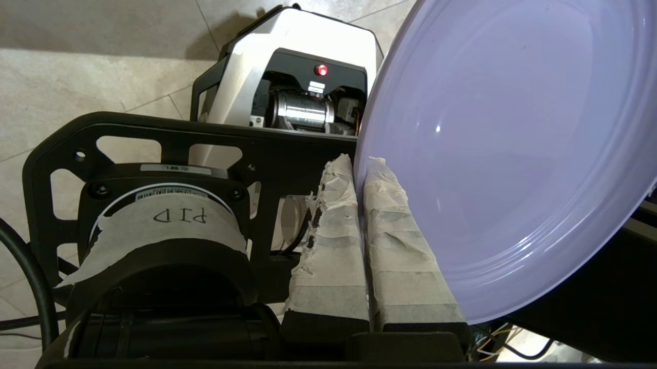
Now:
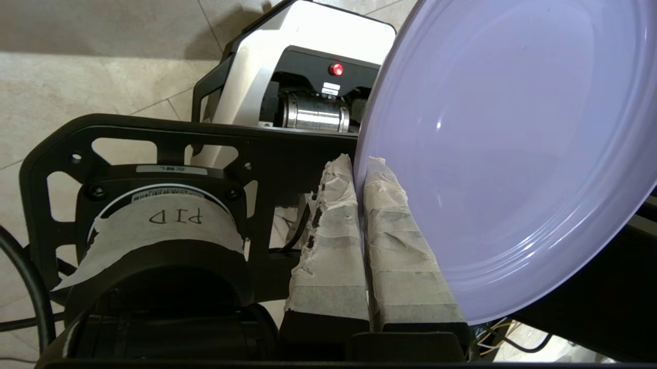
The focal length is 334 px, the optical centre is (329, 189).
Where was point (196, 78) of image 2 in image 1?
[195, 76]
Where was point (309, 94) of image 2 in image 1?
[298, 92]
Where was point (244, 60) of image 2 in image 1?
[238, 60]
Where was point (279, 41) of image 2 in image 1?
[270, 43]
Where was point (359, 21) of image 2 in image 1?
[343, 28]
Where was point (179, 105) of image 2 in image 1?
[180, 100]
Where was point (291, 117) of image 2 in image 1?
[281, 112]
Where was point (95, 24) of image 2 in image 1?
[105, 26]
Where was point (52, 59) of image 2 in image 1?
[66, 56]
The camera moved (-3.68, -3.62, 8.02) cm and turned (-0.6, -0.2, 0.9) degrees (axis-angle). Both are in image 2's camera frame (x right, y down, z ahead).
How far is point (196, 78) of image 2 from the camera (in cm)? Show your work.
Same point in image 1: (195, 76)
Lens distortion: small
Without the rotation = (195, 76) rotated by (0.6, 0.2, -0.9) degrees = (194, 74)
Parallax in y = 74 − 78 = -4 px, too small to triangulate
Depth by eye ≈ 86.5 cm
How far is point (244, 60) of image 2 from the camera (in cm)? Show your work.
Same point in image 1: (238, 60)
Lens distortion: small
Without the rotation = (238, 60) rotated by (0.6, 0.2, -0.9) degrees = (237, 58)
Parallax in x = 237 − 244 = -7 px, too small to triangulate
Depth by eye ≈ 67.2 cm
